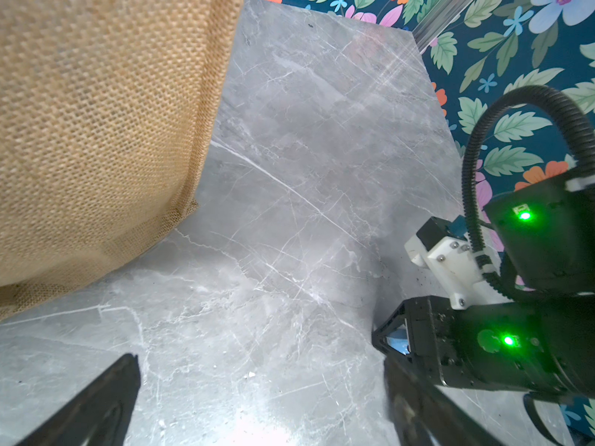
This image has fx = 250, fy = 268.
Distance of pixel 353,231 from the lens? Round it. Around 34 centimeters
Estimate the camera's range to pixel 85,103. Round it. Around 8 centimeters
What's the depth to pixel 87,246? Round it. Around 13 centimeters
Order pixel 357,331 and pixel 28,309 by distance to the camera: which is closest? Pixel 28,309
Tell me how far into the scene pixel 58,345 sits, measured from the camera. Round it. Around 18 centimeters
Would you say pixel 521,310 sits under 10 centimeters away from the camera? No
